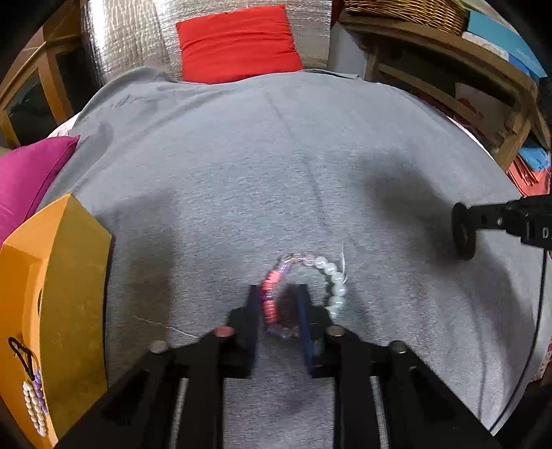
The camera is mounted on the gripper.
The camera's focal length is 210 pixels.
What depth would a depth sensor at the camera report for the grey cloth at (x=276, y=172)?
About 18.6 cm.

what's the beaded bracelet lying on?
a grey cloth surface

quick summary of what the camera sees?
A pink and white beaded bracelet lies on a grey cloth surface in front of dark gripper fingers, with a yellow box at the left, cushions behind and another dark gripper at the right.

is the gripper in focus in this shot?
No, the dark gripper fingers at the bottom are blurry.

